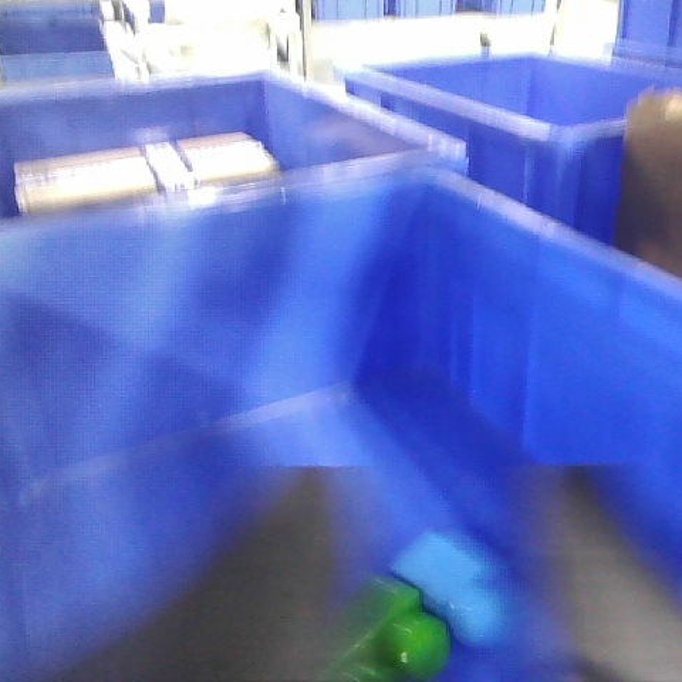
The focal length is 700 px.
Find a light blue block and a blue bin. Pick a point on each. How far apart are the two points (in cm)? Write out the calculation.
Light blue block: pixel (458, 588), depth ~ 34.6 cm
Blue bin: pixel (593, 370), depth ~ 39.3 cm
Offset across the image ~ 12.9 cm
Depth offset = 39.3 - 34.6 = 4.7 cm
Straight-line distance = sqrt(offset across the image**2 + depth offset**2) = sqrt(12.9**2 + 4.7**2) = 13.7 cm
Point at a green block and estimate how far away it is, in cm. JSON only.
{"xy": [401, 641], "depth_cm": 32.5}
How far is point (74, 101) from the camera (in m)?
0.773
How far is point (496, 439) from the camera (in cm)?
48.3
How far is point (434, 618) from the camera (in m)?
0.341
